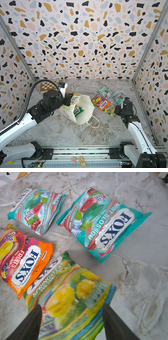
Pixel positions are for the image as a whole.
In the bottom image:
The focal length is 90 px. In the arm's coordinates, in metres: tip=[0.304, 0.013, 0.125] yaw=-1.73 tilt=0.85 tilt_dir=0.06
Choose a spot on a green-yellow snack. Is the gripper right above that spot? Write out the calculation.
Green-yellow snack: pixel (67, 288)
Spot straight below the gripper: (78, 303)
Offset right in the picture ~ -0.017 m
Offset up in the picture ~ 0.020 m
Picture right, in the arm's axes = (cos(yaw), sin(yaw)) = (cos(-1.73), sin(-1.73)) = (-0.159, -0.987)
Picture up, in the arm's axes = (-sin(yaw), cos(yaw)) = (0.987, -0.159)
Move = offset right * picture right + offset up * picture up = -0.017 * (-0.159, -0.987) + 0.020 * (0.987, -0.159) = (0.022, 0.014) m
Goal = tip + move = (0.304, 0.013) + (0.022, 0.014) = (0.326, 0.027) m
Length of the move = sqrt(0.022**2 + 0.014**2) = 0.026 m
Lined up (within 0.02 m)? 0.026 >= 0.02, so no
